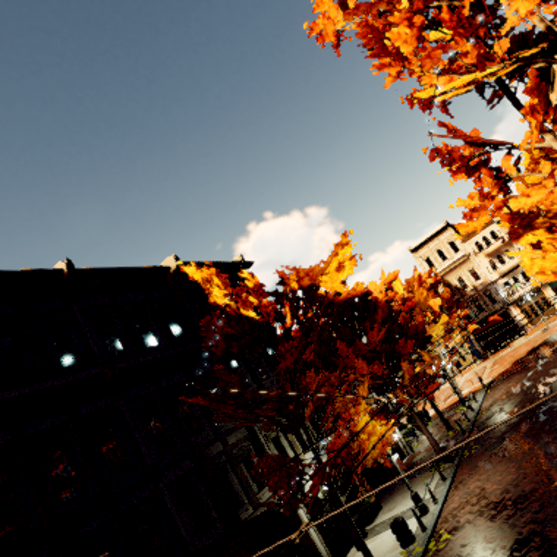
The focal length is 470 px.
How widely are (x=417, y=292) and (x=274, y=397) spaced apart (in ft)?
66.6

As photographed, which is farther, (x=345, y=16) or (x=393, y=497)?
(x=393, y=497)

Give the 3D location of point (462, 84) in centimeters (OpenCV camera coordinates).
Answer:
(474, -498, 1130)

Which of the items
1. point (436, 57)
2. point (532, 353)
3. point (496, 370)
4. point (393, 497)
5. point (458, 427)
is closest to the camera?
point (436, 57)

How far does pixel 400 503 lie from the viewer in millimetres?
21072

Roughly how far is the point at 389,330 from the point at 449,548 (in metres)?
11.4

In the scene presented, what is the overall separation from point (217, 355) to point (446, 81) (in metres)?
11.3

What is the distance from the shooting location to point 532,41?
13344mm

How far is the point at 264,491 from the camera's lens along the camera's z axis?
1869 cm

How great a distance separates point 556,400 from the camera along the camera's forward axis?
2053 centimetres

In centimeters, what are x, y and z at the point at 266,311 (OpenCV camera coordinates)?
(-31, 107, 1566)

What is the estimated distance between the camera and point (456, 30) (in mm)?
10337

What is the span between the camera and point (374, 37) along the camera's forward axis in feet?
39.7

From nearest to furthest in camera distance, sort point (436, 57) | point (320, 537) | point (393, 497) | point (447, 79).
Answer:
point (436, 57) → point (447, 79) → point (320, 537) → point (393, 497)

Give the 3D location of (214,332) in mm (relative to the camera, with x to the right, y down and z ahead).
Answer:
(-1947, 1709, 15689)

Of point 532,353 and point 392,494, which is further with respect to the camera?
point 532,353

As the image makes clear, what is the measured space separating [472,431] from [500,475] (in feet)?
27.7

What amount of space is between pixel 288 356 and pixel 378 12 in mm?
11173

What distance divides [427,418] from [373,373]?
14745 millimetres

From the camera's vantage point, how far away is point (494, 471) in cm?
1767

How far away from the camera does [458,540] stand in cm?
1449

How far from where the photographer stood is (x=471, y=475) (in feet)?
62.0

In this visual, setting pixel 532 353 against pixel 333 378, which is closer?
pixel 333 378
